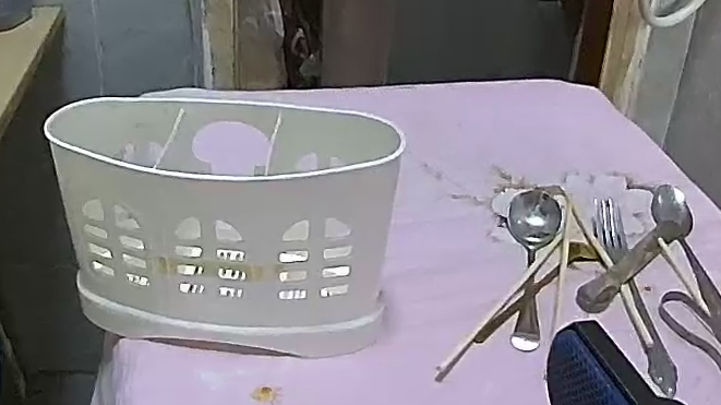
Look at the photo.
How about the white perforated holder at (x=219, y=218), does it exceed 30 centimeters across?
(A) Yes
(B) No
(B) No
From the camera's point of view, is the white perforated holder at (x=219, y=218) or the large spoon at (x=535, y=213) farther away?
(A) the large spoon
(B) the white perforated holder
(A) the large spoon
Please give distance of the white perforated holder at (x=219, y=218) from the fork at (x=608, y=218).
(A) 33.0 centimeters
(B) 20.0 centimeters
(A) 33.0 centimeters
